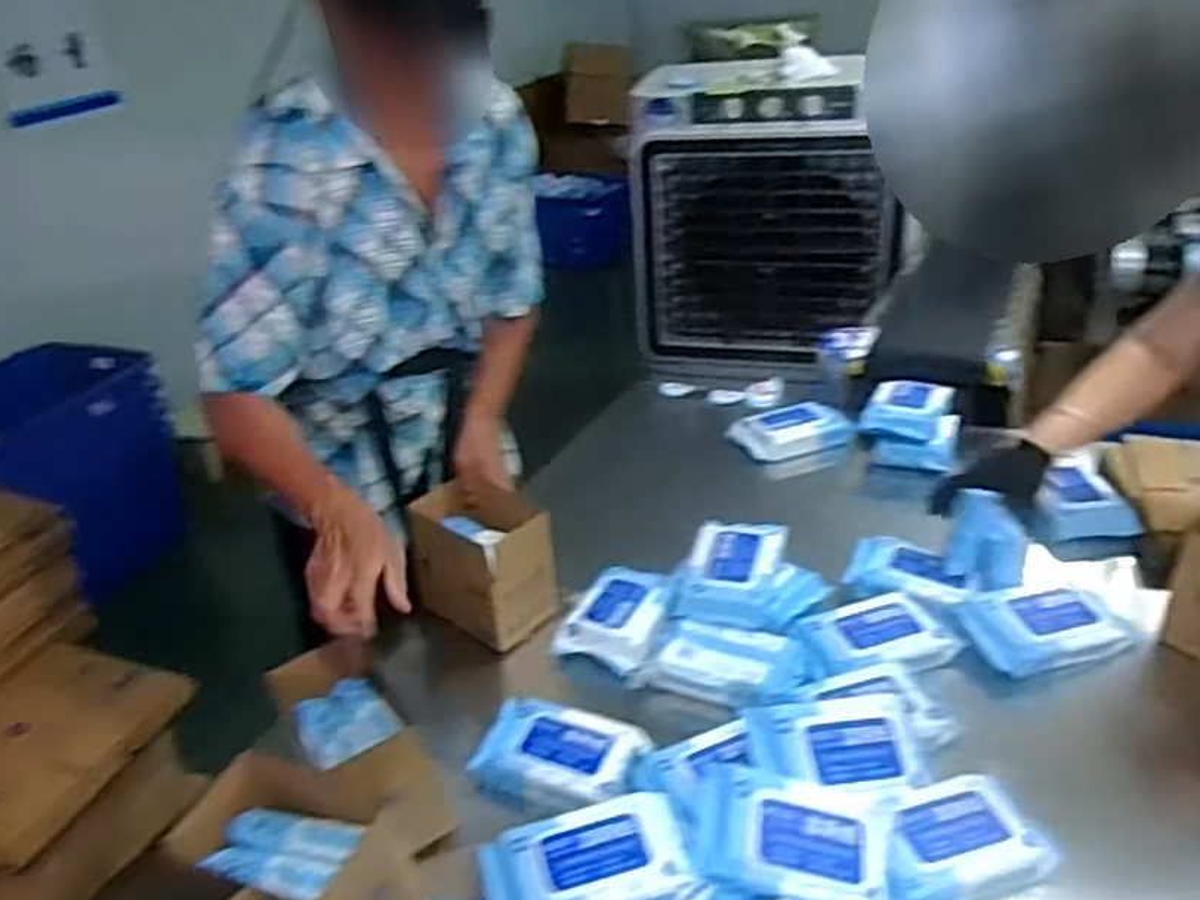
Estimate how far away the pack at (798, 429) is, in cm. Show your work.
Opposite edges: (737, 447), (849, 418)
Actual size ≈ 18.7 cm
Size in pixels = √((849 - 737)² + (447 - 418)²) = 116 px
Focal length ≈ 960 px
Distance from the camera = focal length × actual size / size in pixels = 960 × 18.7 / 116 = 154.8 cm
